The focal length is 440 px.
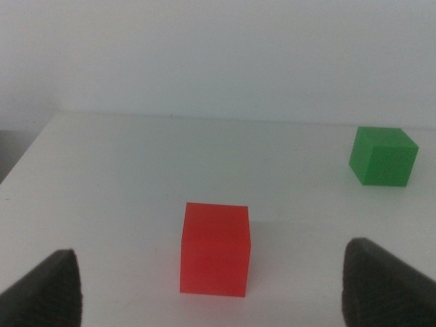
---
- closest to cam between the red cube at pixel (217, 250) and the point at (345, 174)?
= red cube at pixel (217, 250)
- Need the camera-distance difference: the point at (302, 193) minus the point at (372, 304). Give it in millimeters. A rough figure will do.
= 382
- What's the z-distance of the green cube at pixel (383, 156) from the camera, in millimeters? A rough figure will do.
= 489
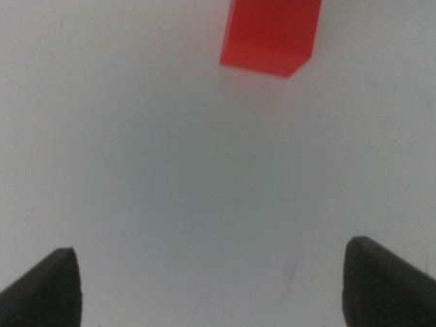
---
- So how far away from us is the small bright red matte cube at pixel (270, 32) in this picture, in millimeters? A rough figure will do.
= 252
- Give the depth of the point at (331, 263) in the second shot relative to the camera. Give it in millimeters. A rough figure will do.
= 305
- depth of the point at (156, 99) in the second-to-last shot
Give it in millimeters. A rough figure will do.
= 627
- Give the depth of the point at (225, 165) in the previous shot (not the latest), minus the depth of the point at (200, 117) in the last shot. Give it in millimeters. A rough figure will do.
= 228
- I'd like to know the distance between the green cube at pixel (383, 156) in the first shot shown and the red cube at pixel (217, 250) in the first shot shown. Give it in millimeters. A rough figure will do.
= 257
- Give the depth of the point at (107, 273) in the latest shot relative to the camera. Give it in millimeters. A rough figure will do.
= 288
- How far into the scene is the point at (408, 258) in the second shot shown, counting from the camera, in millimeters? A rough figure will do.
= 311
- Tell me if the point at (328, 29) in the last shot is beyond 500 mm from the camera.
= No
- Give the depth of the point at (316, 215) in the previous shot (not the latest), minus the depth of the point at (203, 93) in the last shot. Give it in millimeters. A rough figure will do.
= 150
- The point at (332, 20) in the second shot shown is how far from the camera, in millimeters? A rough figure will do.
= 309
